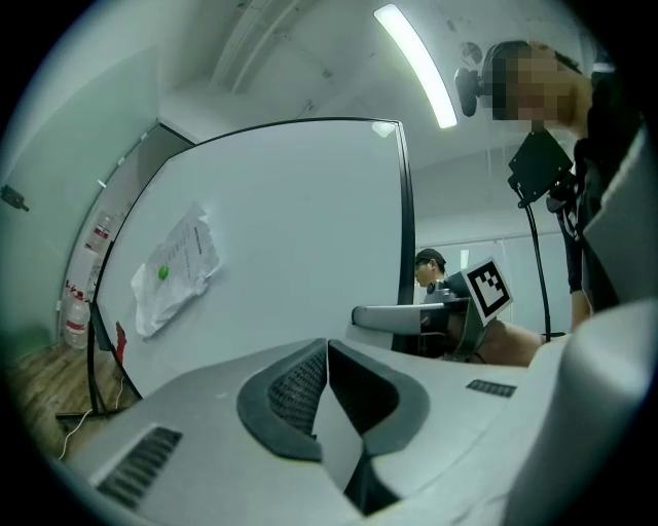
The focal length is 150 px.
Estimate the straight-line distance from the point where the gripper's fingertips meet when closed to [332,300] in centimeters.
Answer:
7.2

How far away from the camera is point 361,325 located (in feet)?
0.54

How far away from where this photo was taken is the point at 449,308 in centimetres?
13.9

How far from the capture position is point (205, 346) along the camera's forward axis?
6.76 inches

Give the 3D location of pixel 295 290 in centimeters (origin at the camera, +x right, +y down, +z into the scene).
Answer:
(-4.2, 3.5, 19.0)

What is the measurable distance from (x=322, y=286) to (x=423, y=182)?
9.502 ft

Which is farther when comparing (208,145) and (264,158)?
(208,145)

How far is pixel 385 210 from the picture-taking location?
219mm

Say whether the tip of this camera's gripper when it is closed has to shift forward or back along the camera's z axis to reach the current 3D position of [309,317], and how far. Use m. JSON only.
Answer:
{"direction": "forward", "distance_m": 0.066}

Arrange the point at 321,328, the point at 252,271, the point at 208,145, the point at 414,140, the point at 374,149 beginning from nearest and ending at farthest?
the point at 321,328 < the point at 252,271 < the point at 374,149 < the point at 208,145 < the point at 414,140

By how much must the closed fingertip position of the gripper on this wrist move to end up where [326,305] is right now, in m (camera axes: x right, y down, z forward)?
(-0.011, -0.002, 0.070)

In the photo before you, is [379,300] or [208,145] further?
[208,145]

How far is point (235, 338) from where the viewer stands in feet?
0.57

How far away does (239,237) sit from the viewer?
0.23 metres

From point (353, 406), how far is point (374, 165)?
0.33 metres

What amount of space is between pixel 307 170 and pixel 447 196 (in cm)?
255.5

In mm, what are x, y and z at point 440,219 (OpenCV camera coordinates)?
(1597, -623, 1903)

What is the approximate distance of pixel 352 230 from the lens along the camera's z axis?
212 millimetres

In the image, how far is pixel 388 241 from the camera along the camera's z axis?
20.0cm

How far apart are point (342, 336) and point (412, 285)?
0.10 meters

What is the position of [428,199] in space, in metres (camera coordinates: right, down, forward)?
(1.546, -0.984, 2.083)

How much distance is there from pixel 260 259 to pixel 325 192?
14.8 centimetres

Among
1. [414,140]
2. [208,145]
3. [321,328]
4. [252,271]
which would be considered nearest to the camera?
[321,328]

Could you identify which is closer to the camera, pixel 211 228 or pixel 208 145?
pixel 211 228

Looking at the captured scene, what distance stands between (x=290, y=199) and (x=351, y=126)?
0.943 ft

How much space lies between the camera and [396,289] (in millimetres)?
177

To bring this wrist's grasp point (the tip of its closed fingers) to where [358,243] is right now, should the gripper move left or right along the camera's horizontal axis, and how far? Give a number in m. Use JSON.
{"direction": "right", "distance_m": 0.031}
